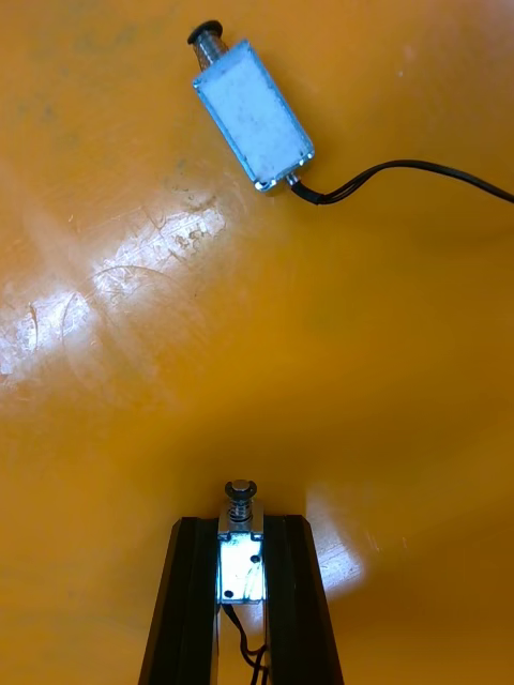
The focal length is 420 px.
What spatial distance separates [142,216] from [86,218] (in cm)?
1.2

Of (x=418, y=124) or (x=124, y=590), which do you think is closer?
(x=418, y=124)

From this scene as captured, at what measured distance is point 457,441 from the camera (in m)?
0.09

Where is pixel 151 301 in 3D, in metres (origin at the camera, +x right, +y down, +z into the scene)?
(-0.020, -0.006, 0.087)

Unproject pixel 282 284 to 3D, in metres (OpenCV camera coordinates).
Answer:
(0.007, -0.010, 0.085)

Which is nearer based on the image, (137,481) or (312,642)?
(312,642)

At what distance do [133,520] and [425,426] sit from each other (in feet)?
0.24

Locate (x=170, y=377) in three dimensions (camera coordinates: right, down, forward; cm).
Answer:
(-1.6, 1.0, 9.2)

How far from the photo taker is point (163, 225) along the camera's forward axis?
0.08 m

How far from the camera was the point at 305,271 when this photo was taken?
84 millimetres

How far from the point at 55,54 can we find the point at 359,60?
0.180 feet

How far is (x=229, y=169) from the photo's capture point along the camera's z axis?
0.08 m

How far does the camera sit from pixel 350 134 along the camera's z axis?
3.00 inches

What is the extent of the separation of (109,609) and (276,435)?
0.07 m

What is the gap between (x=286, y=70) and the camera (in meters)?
0.07

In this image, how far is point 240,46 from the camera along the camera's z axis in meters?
0.06

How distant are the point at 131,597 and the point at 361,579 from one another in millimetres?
60

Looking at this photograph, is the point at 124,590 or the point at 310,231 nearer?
the point at 310,231

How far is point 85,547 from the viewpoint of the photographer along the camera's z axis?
0.11 meters

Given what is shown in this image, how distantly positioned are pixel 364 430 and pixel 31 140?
90 millimetres

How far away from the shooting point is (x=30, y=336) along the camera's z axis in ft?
0.30
